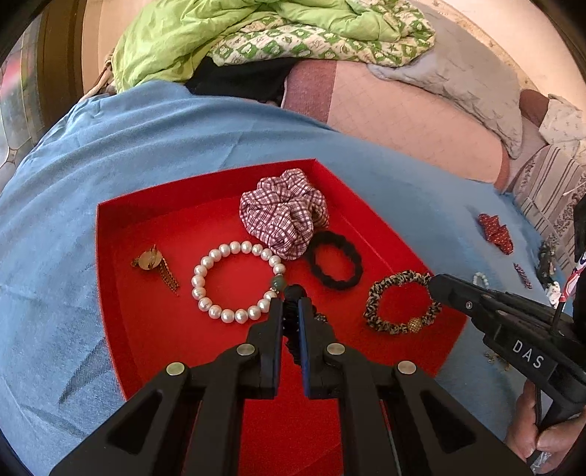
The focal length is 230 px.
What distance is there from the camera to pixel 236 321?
0.143 meters

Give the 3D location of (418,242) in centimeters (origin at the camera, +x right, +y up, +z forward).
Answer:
(15.7, -0.4, 25.5)

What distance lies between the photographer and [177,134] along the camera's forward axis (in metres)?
0.287

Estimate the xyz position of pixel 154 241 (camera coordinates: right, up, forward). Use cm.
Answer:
(-11.6, -0.2, 16.7)

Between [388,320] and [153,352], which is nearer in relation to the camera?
[153,352]

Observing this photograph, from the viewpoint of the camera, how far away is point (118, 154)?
8.58 inches

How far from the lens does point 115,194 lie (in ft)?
0.621

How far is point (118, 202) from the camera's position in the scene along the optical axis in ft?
0.489

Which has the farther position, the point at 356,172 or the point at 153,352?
the point at 356,172

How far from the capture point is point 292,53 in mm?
390

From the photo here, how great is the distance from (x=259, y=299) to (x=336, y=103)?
47.2 cm

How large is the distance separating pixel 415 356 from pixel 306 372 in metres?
0.131

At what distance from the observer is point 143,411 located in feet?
0.143

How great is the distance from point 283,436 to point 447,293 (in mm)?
141

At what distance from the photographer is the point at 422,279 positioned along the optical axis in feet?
0.497

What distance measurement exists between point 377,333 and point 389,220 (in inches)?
6.19

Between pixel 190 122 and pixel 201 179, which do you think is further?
pixel 190 122
